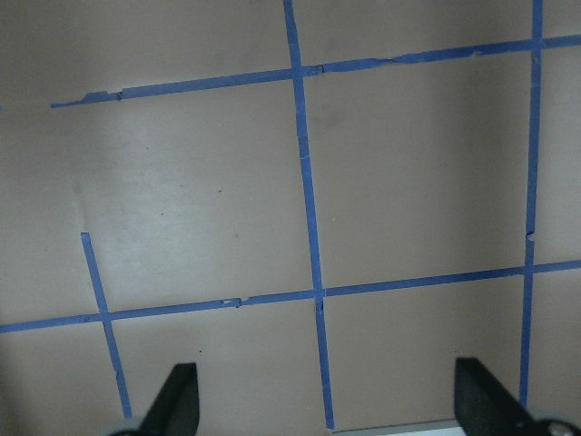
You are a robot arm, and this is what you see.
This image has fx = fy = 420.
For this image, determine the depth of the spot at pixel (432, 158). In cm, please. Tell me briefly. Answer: The depth of the spot at pixel (432, 158) is 44.4 cm.
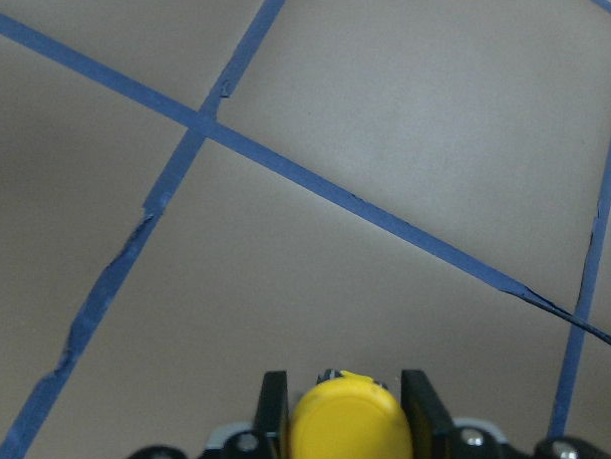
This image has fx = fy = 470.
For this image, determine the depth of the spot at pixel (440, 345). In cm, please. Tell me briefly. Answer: The depth of the spot at pixel (440, 345) is 24.3 cm.
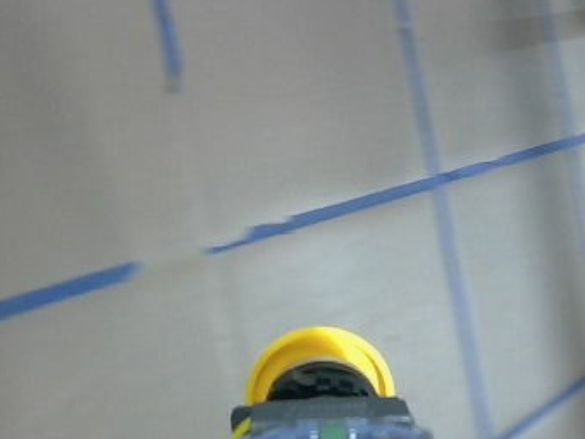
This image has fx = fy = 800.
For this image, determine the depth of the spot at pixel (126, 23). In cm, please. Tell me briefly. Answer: The depth of the spot at pixel (126, 23) is 49.0 cm.
